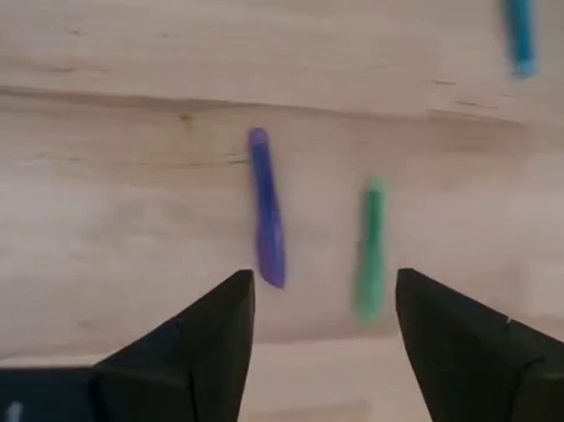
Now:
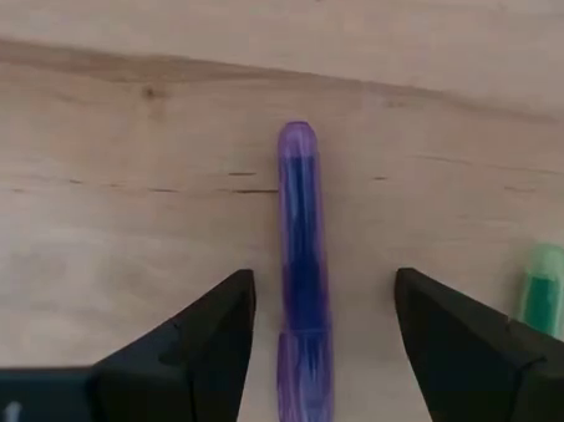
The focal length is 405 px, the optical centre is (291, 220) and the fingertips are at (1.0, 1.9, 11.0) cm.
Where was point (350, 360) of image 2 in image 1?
[292, 237]
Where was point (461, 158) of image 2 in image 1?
[335, 138]
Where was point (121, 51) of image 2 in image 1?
[169, 97]
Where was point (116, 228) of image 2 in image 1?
[170, 186]
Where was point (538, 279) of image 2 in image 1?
[373, 192]
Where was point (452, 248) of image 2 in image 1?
[333, 180]
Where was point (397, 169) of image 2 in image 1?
[307, 146]
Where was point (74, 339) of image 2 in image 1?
[154, 247]
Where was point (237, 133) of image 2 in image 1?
[228, 134]
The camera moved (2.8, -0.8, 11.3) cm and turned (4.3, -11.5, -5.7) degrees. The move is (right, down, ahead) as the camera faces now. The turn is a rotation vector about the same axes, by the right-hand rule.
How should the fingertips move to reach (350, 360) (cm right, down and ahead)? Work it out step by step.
In image 1: (292, 237)
Lens distortion: small
Without the rotation = (292, 237) rotated by (-4.3, 11.5, 5.7) degrees = (371, 272)
Parallax in y = 272 - 360 = -88 px
Pixels from centre = 272 - 220 = 52 px
Depth = (focal length * move down - pixels from centre * move ahead) / parallax = (405 * (-0.8) - 52 * 11.3) / (-88) = (-324 - 587.6) / (-88) = -911.6 / (-88) = 10.4 cm
Right of the camera = (x - centre x) * depth / focal length = (350 - 291) * 10.4 / 405 = 1.5 cm
Down from the camera = (y - centre y) * depth / focal length = (360 - 220) * 10.4 / 405 = 3.6 cm
From the fingertips = (right, down, depth) - fingertips = (1.5, 3.6, 10.4) - (1.0, 1.9, 11.0) = (0.5, 1.7, -0.6) cm
Would the fingertips close on that exact spot? maybe
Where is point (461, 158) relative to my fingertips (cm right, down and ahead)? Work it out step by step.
In image 1: (335, 138)
Lens distortion: small
Without the rotation = (335, 138) rotated by (-4.3, 11.5, 5.7) degrees = (426, 175)
Parallax in x = 426 - 461 = -35 px
Pixels from centre = 426 - 291 = 135 px
Depth = (focal length * move right - pixels from centre * move ahead) / parallax = (405 * 2.8 - 135 * 11.3) / (-35) = (1134 - 1525.5) / (-35) = -391.5 / (-35) = 11.2 cm
Right of the camera = (x - centre x) * depth / focal length = (461 - 291) * 11.2 / 405 = 4.7 cm
Down from the camera = (y - centre y) * depth / focal length = (158 - 220) * 11.2 / 405 = -1.7 cm
From the fingertips = (right, down, depth) - fingertips = (4.7, -1.7, 11.2) - (1.0, 1.9, 11.0) = (3.7, -3.6, 0.2) cm
Would the fingertips close on that exact spot? no
